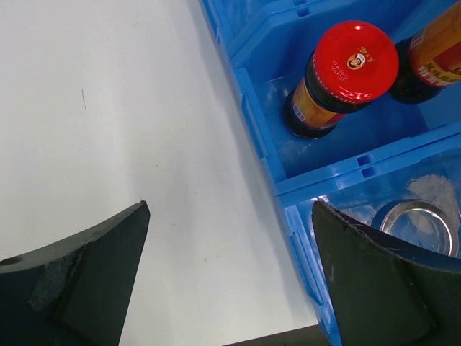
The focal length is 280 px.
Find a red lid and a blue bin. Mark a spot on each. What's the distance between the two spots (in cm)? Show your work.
Red lid: at (356, 59), depth ≈ 21.8 cm
Blue bin: at (266, 37), depth ≈ 26.2 cm
Difference in the image plane ≈ 7.5 cm
Depth difference = 26.2 - 21.8 = 4.4 cm
Total distance = sqrt(difference in the image plane^2 + depth difference^2) = sqrt(7.5^2 + 4.4^2) = 8.7 cm
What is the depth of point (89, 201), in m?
0.325
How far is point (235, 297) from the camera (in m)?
0.320
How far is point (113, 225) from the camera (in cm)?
11.4
